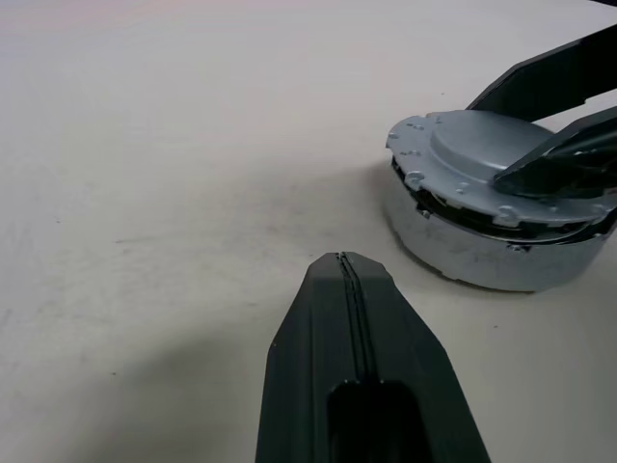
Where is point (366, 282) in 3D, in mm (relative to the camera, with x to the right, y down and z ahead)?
(11, 10, 75)

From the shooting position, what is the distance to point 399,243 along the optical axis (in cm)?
18.4

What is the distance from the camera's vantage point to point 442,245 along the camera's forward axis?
156 millimetres

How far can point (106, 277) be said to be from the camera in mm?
166

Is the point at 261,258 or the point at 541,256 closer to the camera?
the point at 541,256

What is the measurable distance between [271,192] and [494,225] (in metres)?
0.115

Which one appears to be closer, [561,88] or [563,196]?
[563,196]

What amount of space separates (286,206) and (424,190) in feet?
0.242

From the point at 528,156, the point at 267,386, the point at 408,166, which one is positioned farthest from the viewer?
the point at 408,166

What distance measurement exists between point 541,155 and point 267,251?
0.383 feet

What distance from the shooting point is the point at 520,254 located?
0.145 metres

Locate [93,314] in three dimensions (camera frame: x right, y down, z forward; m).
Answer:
(-0.087, 0.034, 0.151)

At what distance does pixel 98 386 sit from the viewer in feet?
0.422

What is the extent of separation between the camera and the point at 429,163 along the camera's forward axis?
0.542ft

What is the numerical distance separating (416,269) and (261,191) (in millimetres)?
94

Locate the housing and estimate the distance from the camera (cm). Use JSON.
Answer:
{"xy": [496, 255], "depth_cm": 14.7}

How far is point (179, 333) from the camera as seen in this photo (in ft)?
0.474

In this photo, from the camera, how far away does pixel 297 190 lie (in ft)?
0.698
